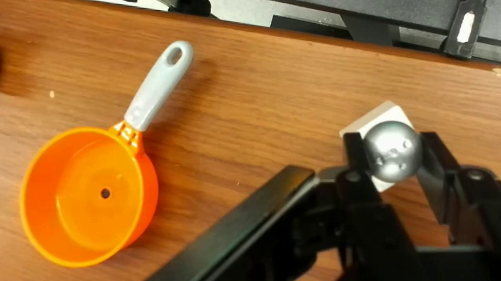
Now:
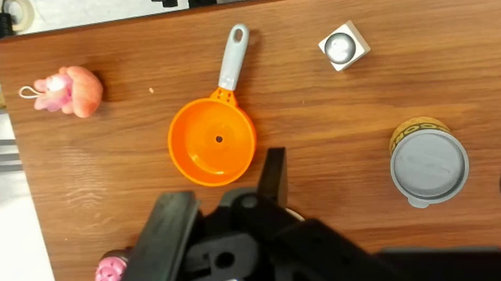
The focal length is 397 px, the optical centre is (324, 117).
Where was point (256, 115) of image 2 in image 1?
[169, 179]
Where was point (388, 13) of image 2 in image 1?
[399, 98]
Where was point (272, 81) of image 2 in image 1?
[205, 138]
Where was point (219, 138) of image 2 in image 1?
[105, 192]
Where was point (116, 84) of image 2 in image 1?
[14, 72]
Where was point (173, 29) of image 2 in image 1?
[108, 26]
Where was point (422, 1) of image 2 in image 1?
[455, 98]
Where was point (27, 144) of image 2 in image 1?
out of view
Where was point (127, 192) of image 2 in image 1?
out of view
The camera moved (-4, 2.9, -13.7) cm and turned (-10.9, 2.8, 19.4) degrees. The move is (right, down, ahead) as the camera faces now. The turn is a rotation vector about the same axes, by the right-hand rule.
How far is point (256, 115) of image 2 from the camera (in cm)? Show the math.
In image 1: (169, 179)
Lens distortion: small
Corrected for the turn = (169, 179) rotated by (10.9, -2.8, -19.4) degrees = (167, 156)
Disparity in x = 167 − 256 = -89 px
Pixels from centre = 167 − 324 = -157 px
Depth = (focal length × move right − pixels from centre × move ahead) ÷ disparity = (397 × (-4) − (-157) × (-13.7)) ÷ (-89) = (-1588 − 2150.9) ÷ (-89) = -3738.9 ÷ (-89) = 42.0 cm
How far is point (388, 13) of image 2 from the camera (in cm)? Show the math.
In image 1: (399, 98)
Lens distortion: small
Corrected for the turn = (399, 98) rotated by (10.9, -2.8, -19.4) degrees = (358, 1)
Disparity in x = 358 − 388 = -30 px
Pixels from centre = 358 − 324 = 34 px
Depth = (focal length × move right − pixels from centre × move ahead) ÷ disparity = (397 × (-4) − 34 × (-13.7)) ÷ (-30) = (-1588 − (-465.8)) ÷ (-30) = -1122.2 ÷ (-30) = 37.4 cm
